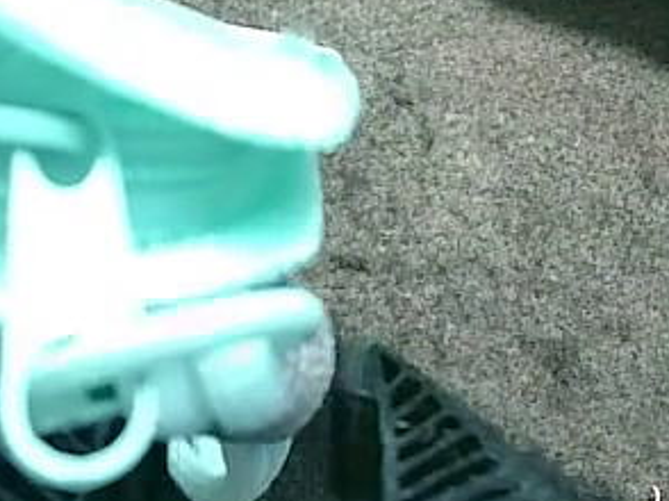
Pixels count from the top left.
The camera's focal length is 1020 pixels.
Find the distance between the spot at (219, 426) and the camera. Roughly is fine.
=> approx. 11 centimeters
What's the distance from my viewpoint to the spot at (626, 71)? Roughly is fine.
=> approx. 27 centimeters
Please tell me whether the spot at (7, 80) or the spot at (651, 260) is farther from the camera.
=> the spot at (651, 260)
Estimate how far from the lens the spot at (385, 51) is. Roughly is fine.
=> approx. 27 centimeters
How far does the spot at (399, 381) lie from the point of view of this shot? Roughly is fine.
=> approx. 13 centimeters
